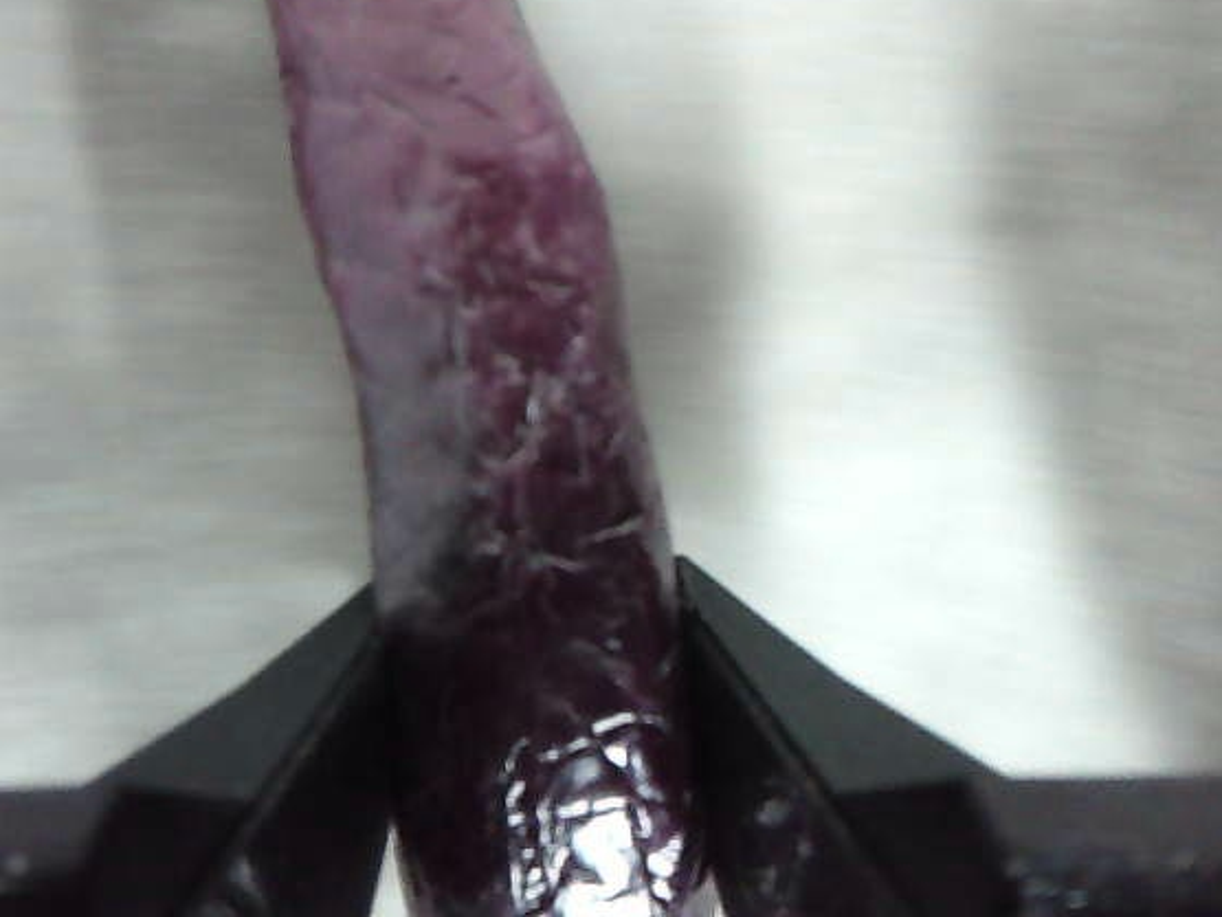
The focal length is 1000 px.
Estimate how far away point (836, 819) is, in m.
0.076
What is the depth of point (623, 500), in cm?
10.3
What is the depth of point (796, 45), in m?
0.158
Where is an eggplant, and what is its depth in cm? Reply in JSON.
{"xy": [493, 414], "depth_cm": 10.2}
